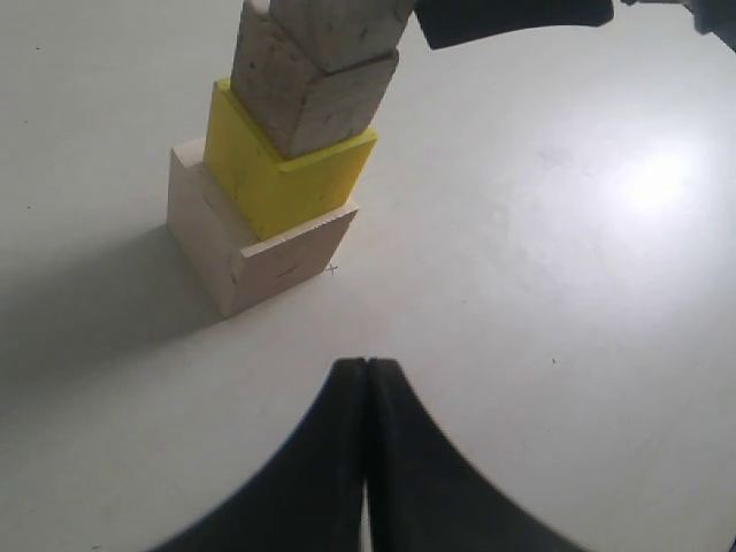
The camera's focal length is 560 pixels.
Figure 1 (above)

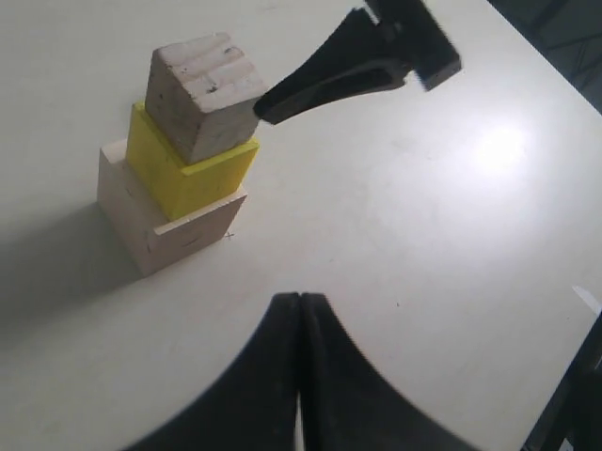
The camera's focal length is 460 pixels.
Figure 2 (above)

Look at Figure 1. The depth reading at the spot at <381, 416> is 4 in.
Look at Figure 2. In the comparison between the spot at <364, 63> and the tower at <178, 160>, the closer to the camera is the spot at <364, 63>.
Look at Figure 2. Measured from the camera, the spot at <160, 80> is 10 in away.
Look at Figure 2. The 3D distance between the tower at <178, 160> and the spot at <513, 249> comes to 17 in.
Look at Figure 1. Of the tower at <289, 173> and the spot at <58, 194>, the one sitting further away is the spot at <58, 194>.
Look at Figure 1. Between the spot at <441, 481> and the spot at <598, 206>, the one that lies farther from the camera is the spot at <598, 206>.
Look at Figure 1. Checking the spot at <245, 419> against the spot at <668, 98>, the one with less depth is the spot at <245, 419>.
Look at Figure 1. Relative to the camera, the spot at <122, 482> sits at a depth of 12 in.
